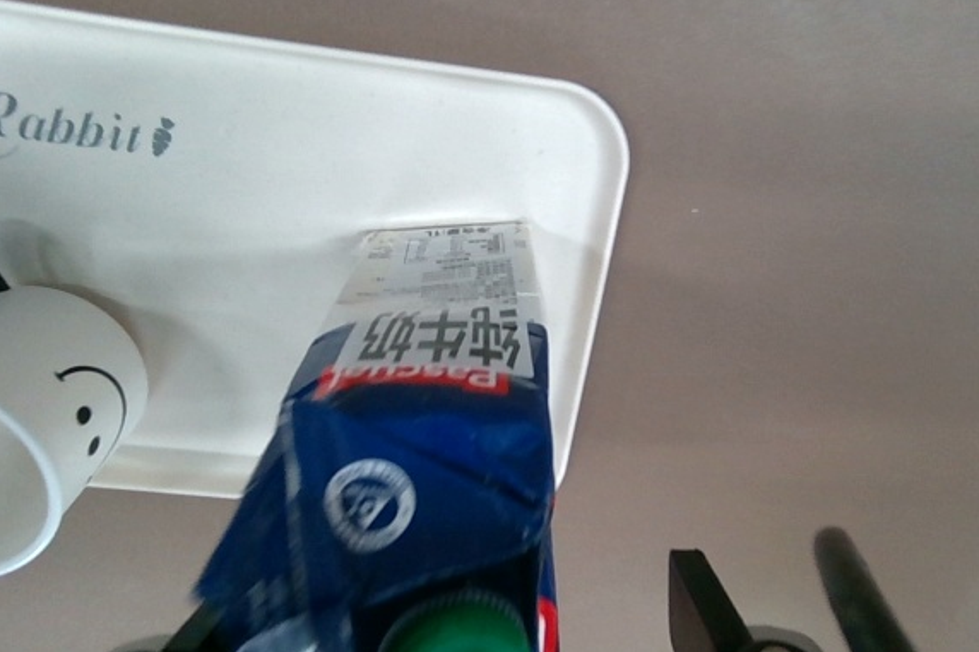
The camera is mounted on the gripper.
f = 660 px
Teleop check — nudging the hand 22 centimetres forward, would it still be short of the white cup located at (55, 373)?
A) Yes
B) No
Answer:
B
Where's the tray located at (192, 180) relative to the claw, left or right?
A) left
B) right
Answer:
A
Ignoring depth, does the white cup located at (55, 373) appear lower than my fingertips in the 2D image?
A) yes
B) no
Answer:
B
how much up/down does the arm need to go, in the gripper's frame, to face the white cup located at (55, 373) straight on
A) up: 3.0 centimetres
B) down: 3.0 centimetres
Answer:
A
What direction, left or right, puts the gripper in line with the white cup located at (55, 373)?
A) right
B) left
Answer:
B
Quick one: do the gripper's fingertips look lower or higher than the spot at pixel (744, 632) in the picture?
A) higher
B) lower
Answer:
A
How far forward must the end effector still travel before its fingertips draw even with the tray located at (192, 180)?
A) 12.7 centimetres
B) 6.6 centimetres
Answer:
A
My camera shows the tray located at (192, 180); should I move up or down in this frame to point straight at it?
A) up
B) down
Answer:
A
